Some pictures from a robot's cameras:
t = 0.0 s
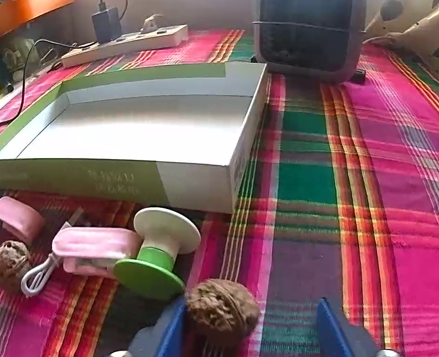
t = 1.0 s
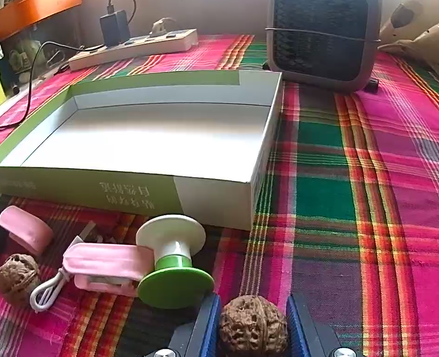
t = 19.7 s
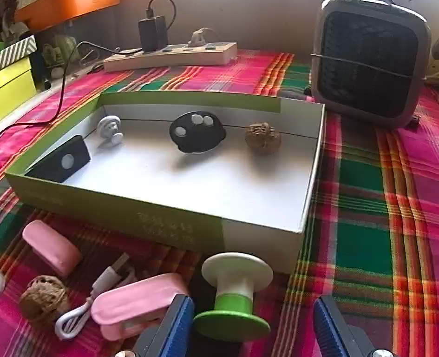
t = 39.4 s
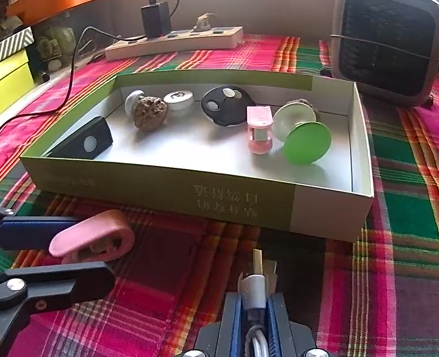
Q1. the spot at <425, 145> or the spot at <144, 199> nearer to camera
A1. the spot at <144, 199>

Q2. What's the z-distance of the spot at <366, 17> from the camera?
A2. about 22.8 cm

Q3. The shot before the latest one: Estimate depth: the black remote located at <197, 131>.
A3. about 23.6 cm

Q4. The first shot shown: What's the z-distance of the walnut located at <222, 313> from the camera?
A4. about 9.7 cm

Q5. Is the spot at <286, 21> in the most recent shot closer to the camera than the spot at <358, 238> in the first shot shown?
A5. no

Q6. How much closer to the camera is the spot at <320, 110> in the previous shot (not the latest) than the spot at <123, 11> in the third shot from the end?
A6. 24.2 cm

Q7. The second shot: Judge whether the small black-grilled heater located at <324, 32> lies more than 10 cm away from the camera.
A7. yes

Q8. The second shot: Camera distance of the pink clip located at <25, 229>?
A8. about 14.8 cm

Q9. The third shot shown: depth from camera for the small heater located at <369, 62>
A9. about 23.4 cm

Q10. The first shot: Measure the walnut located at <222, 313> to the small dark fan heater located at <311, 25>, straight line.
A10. about 27.4 cm

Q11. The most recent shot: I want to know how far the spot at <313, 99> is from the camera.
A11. about 24.1 cm

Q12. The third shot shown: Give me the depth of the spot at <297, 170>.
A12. about 21.1 cm

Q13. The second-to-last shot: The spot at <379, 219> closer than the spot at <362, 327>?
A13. no

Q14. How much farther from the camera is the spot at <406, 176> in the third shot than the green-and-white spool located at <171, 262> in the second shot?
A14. 8.8 cm

